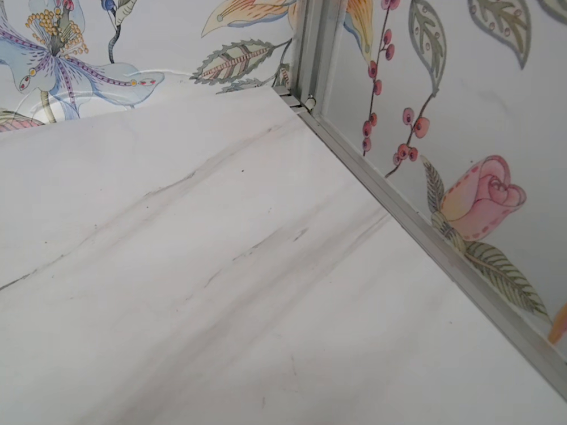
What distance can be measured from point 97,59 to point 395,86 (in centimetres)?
30.9

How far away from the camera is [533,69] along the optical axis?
281 millimetres

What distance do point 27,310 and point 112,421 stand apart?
9.1 cm

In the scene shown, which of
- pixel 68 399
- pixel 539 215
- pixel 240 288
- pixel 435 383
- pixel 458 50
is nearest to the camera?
pixel 68 399

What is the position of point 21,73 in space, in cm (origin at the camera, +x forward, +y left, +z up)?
(36.9, 28.5, 14.5)

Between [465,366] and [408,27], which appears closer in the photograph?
[465,366]

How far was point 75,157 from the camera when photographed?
32.3 cm

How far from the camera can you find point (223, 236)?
270mm

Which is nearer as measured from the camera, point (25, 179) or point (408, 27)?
point (25, 179)

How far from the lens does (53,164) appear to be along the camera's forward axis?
1.024 feet

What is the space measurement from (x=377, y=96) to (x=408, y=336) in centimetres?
25.4

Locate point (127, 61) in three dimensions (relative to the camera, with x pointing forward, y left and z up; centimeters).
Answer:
(41.5, 17.9, 16.3)

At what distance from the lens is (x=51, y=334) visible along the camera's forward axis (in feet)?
0.63

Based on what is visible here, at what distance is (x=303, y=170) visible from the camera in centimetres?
34.0

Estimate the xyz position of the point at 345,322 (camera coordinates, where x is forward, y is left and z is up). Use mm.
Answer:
(231, -32, -60)

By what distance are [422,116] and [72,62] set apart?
355 mm

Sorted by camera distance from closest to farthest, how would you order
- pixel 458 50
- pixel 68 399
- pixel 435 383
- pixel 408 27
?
pixel 68 399 → pixel 435 383 → pixel 458 50 → pixel 408 27

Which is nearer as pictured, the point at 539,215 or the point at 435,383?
the point at 435,383

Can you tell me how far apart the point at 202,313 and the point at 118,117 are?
0.840 feet

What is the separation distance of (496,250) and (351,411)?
18.7 centimetres

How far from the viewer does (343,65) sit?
18.15 inches

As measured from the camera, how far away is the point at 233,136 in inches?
14.67

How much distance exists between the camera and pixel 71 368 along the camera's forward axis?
0.18 metres
